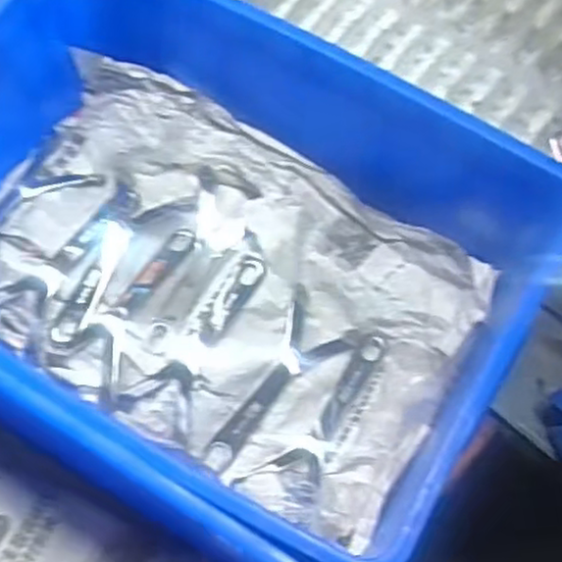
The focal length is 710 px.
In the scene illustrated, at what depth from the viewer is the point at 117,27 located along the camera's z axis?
2.309 feet

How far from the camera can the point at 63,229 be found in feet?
2.217

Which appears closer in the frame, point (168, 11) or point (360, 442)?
point (360, 442)

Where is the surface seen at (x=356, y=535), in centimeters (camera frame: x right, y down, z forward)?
(6.1, 20.5, 55.7)

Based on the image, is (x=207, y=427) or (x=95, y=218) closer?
(x=207, y=427)

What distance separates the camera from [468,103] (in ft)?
2.574

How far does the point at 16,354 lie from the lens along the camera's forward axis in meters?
0.642

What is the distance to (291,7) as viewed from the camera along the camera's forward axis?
0.830 meters

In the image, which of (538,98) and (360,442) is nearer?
(360,442)

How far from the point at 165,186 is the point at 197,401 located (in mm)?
224

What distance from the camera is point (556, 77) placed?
2.511 feet

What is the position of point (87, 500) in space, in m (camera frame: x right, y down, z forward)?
(-0.179, 0.203, 0.626)

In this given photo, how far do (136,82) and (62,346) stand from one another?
10.69 inches

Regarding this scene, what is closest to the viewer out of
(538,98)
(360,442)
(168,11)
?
(360,442)

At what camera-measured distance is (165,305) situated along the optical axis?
664 mm

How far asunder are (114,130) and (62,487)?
35.6 cm

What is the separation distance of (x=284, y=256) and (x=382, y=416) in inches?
7.03

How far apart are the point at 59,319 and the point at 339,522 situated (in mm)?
312

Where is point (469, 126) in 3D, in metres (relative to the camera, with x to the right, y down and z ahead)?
(0.148, -0.121, 0.590)

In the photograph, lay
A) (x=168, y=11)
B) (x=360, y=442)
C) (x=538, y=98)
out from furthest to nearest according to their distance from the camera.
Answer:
(x=538, y=98) → (x=168, y=11) → (x=360, y=442)

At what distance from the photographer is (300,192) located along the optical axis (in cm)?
69.0

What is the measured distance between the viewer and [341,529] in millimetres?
568

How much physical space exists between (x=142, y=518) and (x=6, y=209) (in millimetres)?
330
